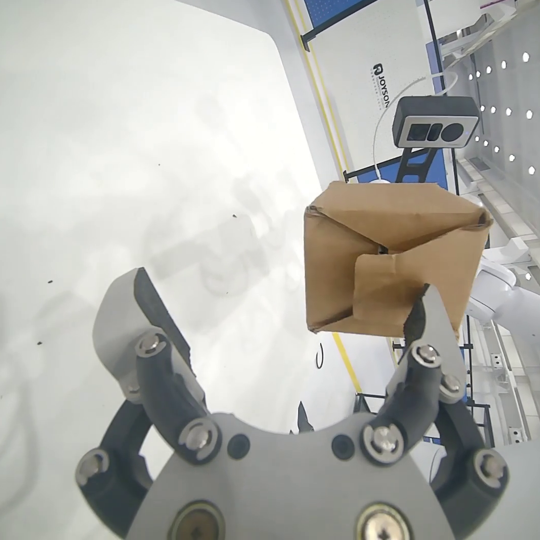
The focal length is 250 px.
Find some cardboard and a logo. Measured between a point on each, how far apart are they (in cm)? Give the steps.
Cardboard: pixel (360, 287), depth ~ 12.8 cm
Logo: pixel (378, 70), depth ~ 222.3 cm
Offset in the image plane ~ 209.0 cm
Depth offset = 222.3 - 12.8 = 209.5 cm
Straight-line distance = sqrt(offset in the image plane**2 + depth offset**2) = sqrt(209.0**2 + 209.5**2) = 295.9 cm
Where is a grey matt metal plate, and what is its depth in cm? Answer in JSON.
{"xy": [289, 488], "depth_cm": 5.1}
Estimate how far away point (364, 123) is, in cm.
251.7
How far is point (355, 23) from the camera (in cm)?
209.3
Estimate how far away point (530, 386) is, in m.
3.99
